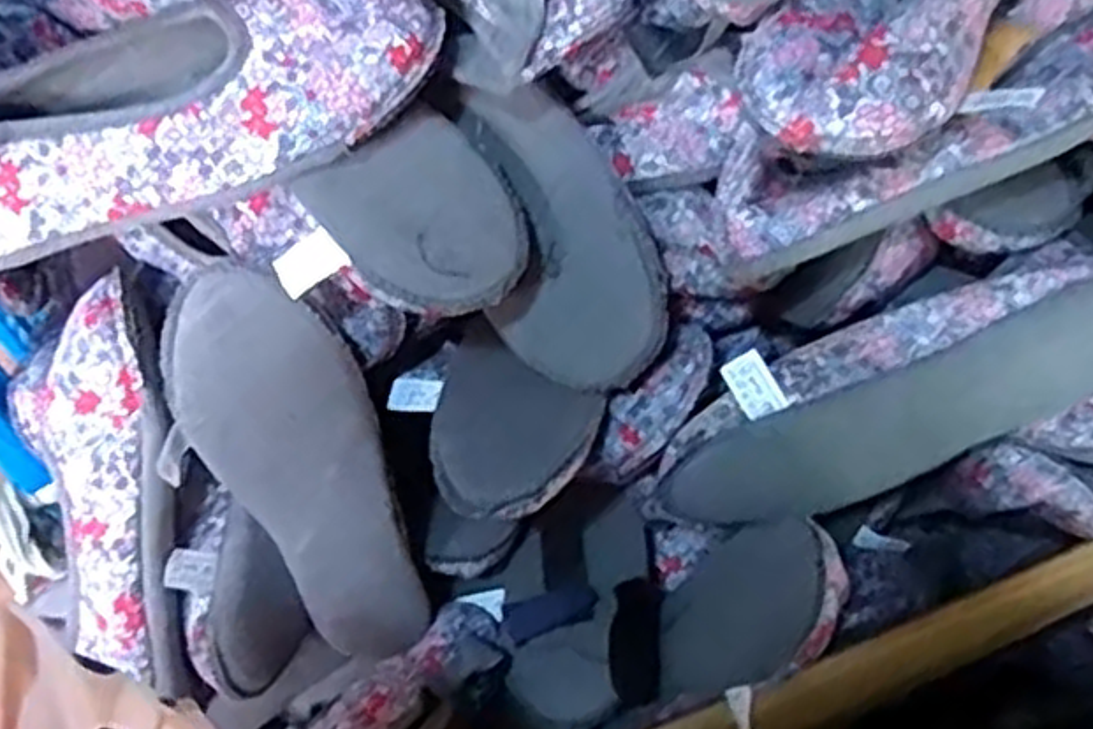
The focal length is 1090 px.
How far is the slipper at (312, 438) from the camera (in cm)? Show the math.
Edge pixels: (188, 281), (428, 628)
Actual size parallel to the image plane ≈ 22.7 cm
Size in the image = √((428 − 188)² + (628 − 281)²) = 422 px
Distance from the camera = focal length × actual size / size in the image = 1090 × 22.7 / 422 = 58.6 cm
